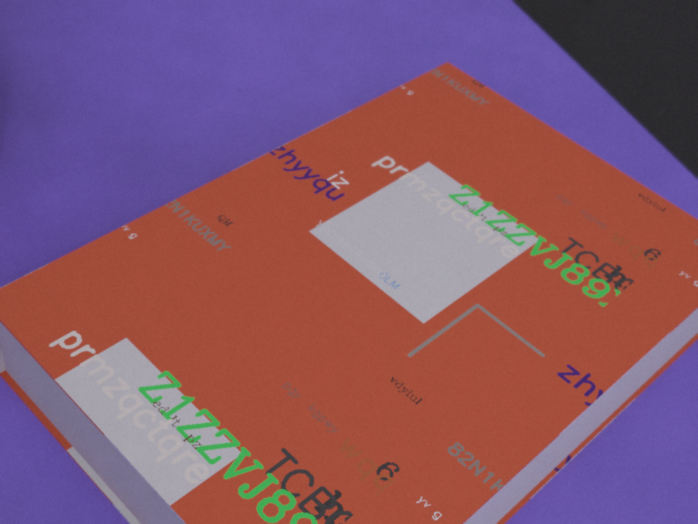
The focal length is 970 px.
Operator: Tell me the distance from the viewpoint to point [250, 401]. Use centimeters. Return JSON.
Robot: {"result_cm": 25.5}
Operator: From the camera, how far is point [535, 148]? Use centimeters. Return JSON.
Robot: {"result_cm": 34.6}
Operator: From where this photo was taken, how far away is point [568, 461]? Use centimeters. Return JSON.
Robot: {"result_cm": 29.2}
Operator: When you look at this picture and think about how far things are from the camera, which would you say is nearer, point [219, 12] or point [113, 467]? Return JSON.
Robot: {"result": "point [113, 467]"}
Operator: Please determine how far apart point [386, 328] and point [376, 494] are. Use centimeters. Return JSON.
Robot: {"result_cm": 5.5}
